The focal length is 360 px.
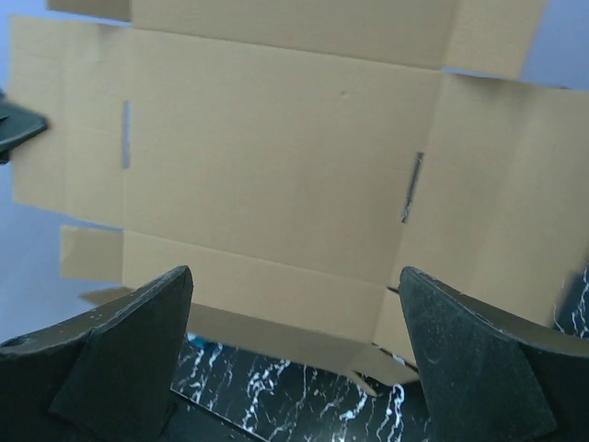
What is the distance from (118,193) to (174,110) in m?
0.098

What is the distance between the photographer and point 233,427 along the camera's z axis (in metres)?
0.572

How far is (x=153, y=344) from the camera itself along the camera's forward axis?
10.8 cm

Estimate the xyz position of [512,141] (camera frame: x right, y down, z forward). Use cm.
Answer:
(15.3, -6.0, 25.6)

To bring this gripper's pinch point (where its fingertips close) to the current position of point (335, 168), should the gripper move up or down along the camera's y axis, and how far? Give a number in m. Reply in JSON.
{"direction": "up", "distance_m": 0.065}

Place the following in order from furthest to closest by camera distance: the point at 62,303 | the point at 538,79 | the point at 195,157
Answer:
the point at 62,303
the point at 538,79
the point at 195,157

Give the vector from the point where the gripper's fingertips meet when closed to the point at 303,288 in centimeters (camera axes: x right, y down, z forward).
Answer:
(0.6, 3.9, 18.3)

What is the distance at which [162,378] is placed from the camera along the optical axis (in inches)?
4.51

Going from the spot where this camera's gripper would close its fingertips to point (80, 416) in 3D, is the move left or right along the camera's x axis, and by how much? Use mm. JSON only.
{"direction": "left", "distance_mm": 43}

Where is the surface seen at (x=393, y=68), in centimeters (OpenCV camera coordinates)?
(7.0, -11.6, 26.5)

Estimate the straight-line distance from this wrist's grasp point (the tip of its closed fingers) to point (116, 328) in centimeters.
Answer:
7.6

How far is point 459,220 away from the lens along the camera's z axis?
28.2 cm

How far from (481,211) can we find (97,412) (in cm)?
27.5

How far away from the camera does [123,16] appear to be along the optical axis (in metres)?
0.292

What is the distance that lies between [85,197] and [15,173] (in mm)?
76

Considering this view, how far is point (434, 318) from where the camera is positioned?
0.109m

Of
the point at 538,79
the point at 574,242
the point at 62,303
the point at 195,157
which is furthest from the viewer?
the point at 62,303

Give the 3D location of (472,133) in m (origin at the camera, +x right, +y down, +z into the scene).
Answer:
(0.128, -0.068, 0.263)

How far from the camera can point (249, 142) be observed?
303 millimetres

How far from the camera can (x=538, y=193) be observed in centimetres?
25.6

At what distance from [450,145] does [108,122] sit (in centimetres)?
29.1

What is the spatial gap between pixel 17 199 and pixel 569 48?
0.833 m

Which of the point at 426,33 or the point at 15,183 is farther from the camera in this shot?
the point at 15,183

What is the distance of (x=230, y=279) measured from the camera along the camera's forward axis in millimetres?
343

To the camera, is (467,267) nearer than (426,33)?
No

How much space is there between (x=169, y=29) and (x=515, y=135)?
27.8cm

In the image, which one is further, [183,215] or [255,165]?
[183,215]
